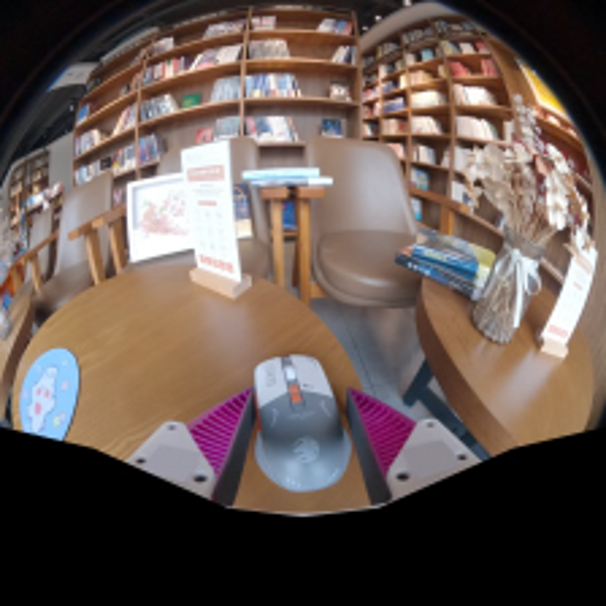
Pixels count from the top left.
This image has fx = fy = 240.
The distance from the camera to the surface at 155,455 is 6.5cm.
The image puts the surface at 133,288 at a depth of 34.9cm.
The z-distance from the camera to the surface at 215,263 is 33.7cm.
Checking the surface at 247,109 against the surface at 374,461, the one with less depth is the surface at 374,461.
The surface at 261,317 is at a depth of 29.5cm.
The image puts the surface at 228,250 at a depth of 30.8cm.
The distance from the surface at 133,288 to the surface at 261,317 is 26.5cm.
